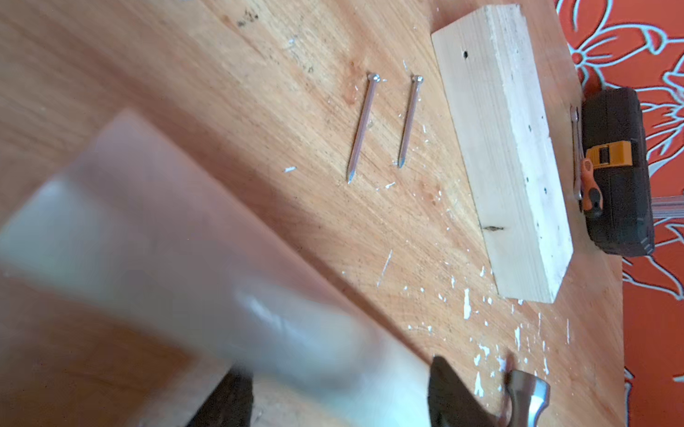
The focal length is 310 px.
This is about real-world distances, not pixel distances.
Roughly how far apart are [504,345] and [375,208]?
0.600 feet

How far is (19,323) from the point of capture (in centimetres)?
7.8

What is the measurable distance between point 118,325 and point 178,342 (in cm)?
1.8

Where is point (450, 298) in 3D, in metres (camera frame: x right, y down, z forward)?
(0.073, 0.053, 0.211)

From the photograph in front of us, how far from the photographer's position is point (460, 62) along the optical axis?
210 millimetres

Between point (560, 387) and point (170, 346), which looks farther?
point (560, 387)

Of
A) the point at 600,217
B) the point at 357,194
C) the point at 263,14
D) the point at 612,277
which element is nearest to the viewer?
the point at 263,14

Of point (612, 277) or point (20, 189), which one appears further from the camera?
point (612, 277)

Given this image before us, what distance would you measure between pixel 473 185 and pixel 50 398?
0.242 m

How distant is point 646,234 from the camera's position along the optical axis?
459 millimetres

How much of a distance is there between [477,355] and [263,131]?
209 millimetres

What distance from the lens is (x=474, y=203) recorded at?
0.789 feet

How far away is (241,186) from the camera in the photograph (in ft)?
0.388

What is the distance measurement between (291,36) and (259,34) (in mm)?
17

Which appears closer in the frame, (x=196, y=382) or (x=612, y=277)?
(x=196, y=382)

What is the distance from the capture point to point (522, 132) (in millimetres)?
213

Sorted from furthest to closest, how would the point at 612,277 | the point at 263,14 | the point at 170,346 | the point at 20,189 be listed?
the point at 612,277 → the point at 263,14 → the point at 170,346 → the point at 20,189

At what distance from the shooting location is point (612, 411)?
51.3 cm

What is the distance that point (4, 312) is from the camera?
0.251 ft

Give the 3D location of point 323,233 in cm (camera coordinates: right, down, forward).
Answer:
(-0.9, 0.8, 14.3)

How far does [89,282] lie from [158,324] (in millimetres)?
22

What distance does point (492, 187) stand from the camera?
227 millimetres

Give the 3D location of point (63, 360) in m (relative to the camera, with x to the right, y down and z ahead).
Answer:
(-0.073, 0.036, 0.083)
